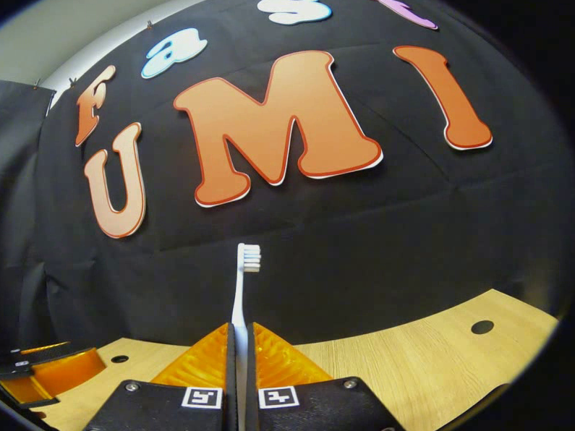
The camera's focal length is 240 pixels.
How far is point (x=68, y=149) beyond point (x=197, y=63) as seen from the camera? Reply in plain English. The extra depth of point (x=68, y=149) over point (x=197, y=63) is 0.092 m.
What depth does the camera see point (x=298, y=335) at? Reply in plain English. The depth of point (x=298, y=335) is 0.413 m.
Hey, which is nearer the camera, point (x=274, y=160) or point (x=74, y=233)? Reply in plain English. When point (x=274, y=160) and point (x=74, y=233) are compared by distance to the camera, the closer is point (x=274, y=160).
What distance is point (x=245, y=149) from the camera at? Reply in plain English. The depth of point (x=245, y=149) is 0.388 m.
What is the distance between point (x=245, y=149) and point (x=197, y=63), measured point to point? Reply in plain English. Point (x=197, y=63) lies at a distance from point (x=245, y=149) of about 0.297 m.
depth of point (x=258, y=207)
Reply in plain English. Relative to the camera, point (x=258, y=207) sits at a depth of 0.398 m.
